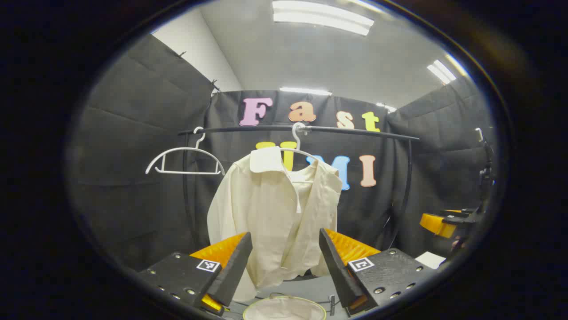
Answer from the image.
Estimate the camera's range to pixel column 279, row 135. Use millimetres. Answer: 1143 millimetres
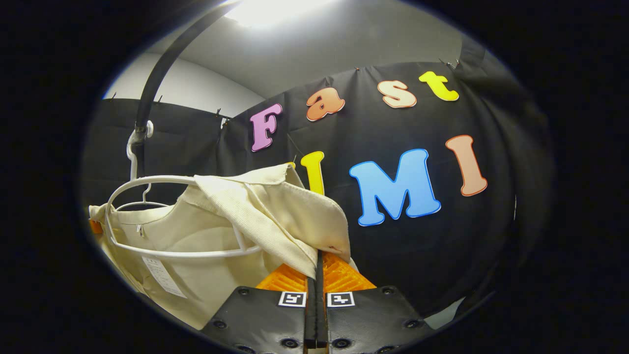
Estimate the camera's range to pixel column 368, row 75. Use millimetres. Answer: 677 millimetres
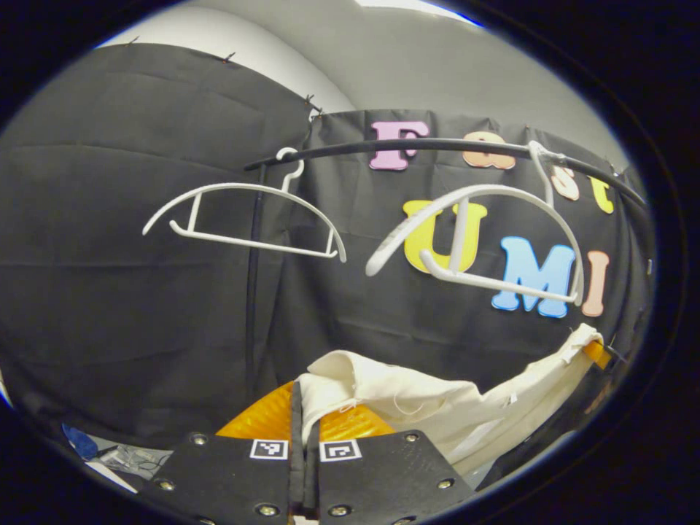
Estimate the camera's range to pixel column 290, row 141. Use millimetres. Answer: 1049 millimetres
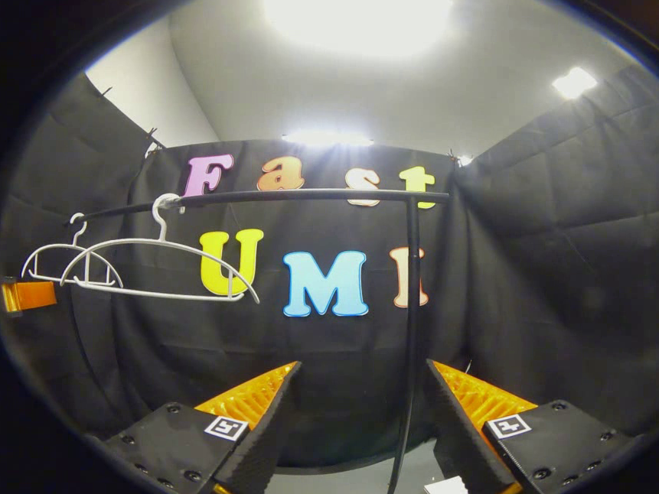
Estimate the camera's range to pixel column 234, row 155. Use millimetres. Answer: 1147 millimetres
